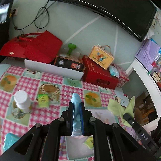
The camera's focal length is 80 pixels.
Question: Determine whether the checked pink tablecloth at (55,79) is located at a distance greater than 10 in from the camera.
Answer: yep

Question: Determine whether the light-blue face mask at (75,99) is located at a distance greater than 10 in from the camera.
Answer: nope

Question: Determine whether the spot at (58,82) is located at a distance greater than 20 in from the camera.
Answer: nope

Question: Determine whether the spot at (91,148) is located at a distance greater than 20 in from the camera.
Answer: nope

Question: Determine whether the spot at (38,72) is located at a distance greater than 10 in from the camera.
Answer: yep

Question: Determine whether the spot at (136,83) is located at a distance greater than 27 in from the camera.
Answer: yep

